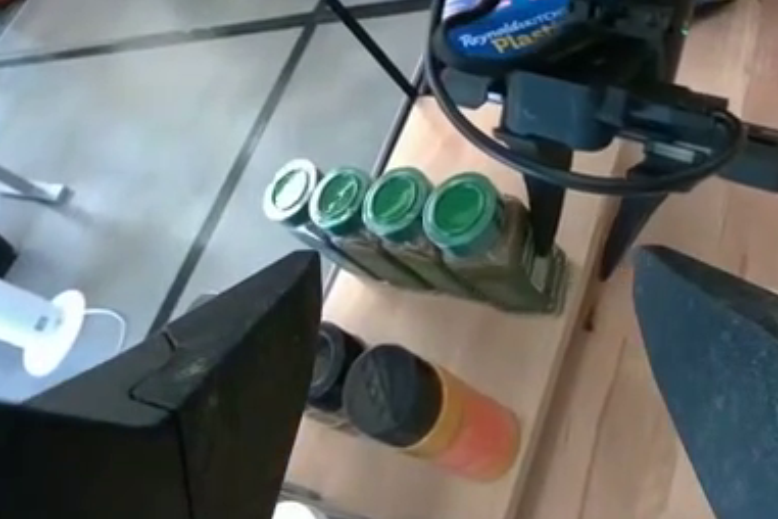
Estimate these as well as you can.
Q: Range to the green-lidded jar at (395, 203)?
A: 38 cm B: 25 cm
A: A
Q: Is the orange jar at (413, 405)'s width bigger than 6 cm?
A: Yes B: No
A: B
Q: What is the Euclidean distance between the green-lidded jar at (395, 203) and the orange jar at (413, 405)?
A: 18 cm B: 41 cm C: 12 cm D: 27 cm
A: C
